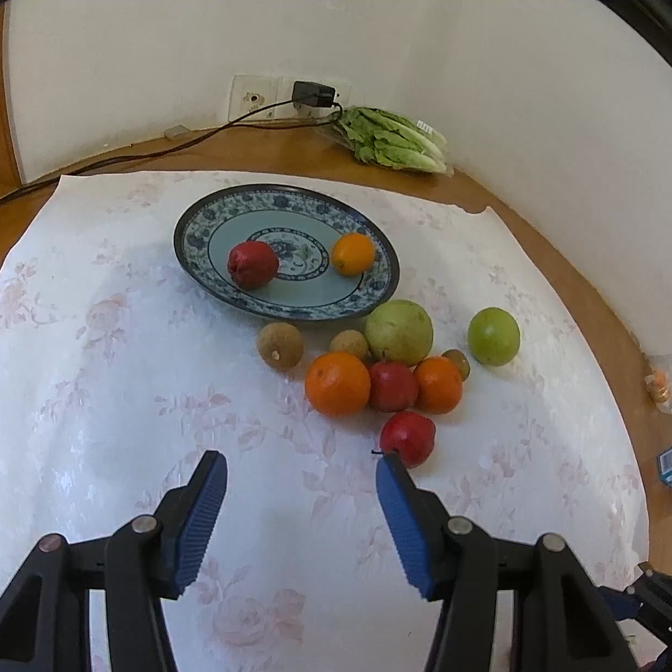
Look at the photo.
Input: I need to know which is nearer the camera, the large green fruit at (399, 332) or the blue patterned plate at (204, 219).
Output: the large green fruit
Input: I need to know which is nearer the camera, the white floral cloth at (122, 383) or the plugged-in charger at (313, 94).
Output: the white floral cloth
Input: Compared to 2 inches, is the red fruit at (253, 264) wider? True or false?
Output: false
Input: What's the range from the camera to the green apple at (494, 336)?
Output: 21.6 centimeters
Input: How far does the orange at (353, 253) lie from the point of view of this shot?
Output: 23.0 centimeters
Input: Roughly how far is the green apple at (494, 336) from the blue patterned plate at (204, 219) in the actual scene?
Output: 24.4 centimeters
